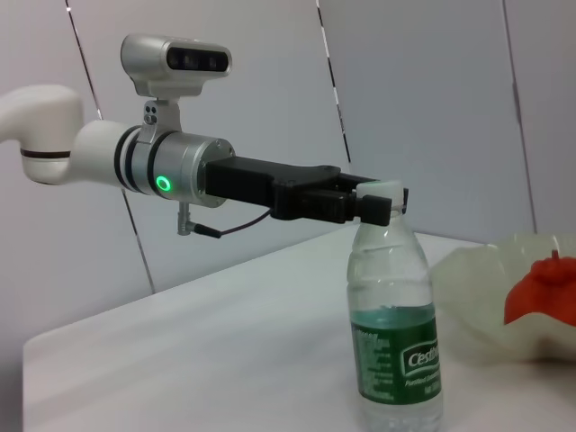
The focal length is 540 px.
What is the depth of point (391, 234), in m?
0.351
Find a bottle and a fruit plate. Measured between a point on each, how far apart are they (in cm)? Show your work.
Bottle: pixel (391, 305), depth ≈ 34.8 cm
Fruit plate: pixel (474, 278), depth ≈ 55.4 cm
Gap in the image plane ≈ 12.1 cm
Depth gap = 55.4 − 34.8 = 20.6 cm
Total distance = √(gap in the image plane² + depth gap²) = √(12.1² + 20.6²) = 23.9 cm
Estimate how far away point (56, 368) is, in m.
0.657
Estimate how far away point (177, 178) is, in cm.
41.9
